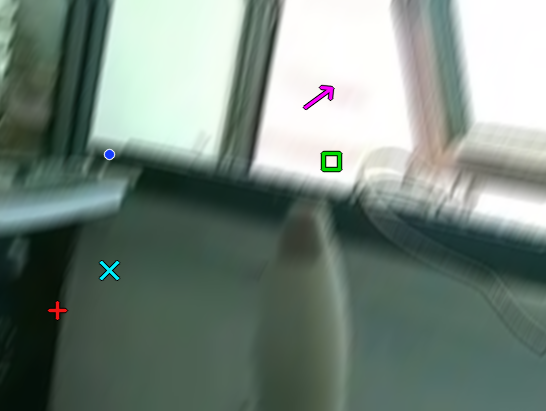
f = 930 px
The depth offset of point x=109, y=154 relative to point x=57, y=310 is -10.7 cm.
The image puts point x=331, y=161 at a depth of 84.8 cm.
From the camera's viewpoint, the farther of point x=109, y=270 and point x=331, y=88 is point x=331, y=88.
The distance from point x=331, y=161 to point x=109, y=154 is 30.9 cm.
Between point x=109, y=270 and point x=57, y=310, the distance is 6.5 cm.
